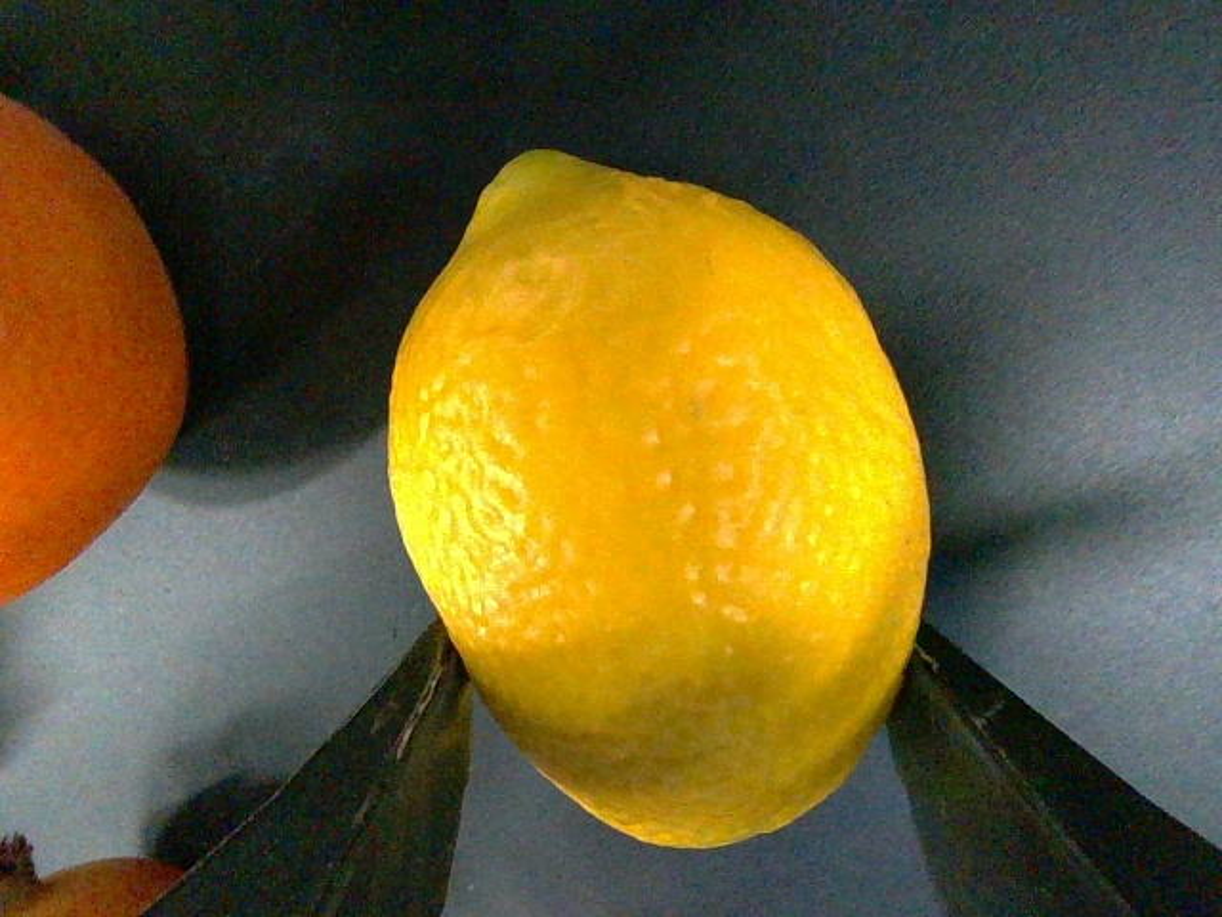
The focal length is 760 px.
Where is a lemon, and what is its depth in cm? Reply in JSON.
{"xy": [657, 495], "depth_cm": 6.9}
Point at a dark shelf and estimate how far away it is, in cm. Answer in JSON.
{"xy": [1070, 251], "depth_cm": 10.1}
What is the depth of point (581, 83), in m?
0.112
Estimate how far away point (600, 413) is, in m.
0.068
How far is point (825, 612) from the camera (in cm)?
7.2
